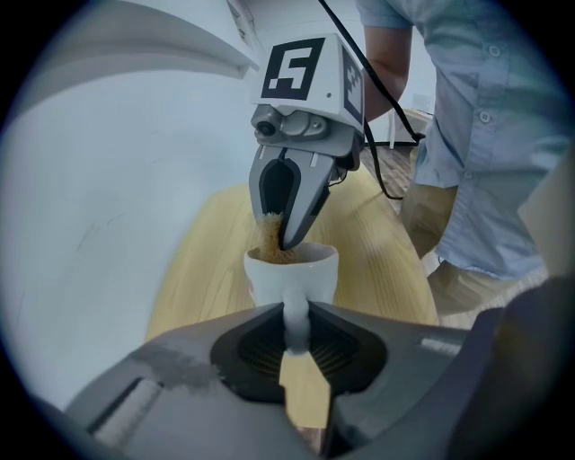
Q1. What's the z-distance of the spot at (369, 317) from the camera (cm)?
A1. Somewhere near 6.5 centimetres.

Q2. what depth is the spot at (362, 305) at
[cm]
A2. The spot at (362, 305) sits about 16.2 centimetres away.

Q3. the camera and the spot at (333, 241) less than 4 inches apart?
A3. Nope.

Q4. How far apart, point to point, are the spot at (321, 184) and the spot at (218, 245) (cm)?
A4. Close to 29.9 centimetres.

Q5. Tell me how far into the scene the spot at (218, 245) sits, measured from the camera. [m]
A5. The depth is 0.316 metres.

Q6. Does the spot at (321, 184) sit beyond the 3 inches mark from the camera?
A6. Yep.

